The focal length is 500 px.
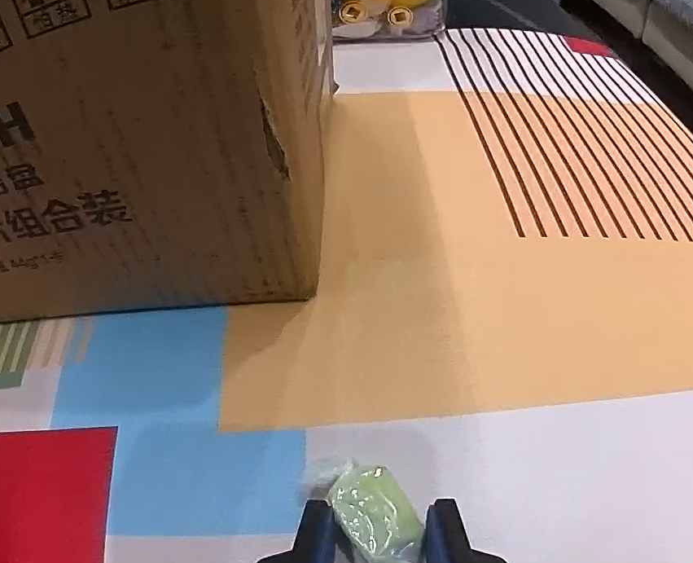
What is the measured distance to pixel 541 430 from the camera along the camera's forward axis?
0.442 ft

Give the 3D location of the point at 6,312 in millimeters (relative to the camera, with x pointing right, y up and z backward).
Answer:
(-136, -5, -169)

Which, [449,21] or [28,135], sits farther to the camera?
[449,21]

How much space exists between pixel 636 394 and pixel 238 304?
13.7 cm

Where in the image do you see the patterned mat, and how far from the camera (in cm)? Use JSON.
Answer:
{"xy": [535, 324], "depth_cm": 15.9}

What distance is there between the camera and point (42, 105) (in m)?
0.103

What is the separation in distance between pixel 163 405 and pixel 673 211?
0.743 feet

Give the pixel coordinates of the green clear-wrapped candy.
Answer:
(376,523)

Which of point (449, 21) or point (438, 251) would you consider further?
point (449, 21)

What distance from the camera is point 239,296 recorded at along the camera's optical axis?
165 mm

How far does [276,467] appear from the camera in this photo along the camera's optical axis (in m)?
0.134

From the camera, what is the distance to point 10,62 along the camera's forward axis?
0.303 feet

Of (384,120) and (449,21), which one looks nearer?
(384,120)

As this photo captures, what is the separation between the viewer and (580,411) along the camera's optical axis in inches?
5.42

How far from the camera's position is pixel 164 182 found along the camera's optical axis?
125 millimetres

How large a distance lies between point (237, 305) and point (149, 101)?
0.276 ft

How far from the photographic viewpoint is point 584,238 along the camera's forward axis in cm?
18.5

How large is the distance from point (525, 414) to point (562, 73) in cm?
24.5

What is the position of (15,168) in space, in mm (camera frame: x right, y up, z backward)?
(-92, 36, -117)
